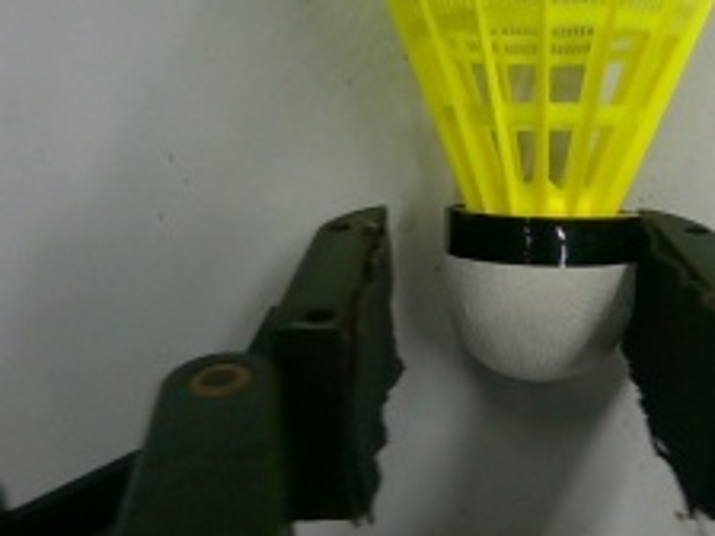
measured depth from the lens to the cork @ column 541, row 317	7.8cm
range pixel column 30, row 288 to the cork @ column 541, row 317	7.8cm
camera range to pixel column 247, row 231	11.2cm
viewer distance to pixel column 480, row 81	7.5cm
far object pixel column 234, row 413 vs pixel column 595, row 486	Pixel column 595, row 486
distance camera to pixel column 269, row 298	11.1cm
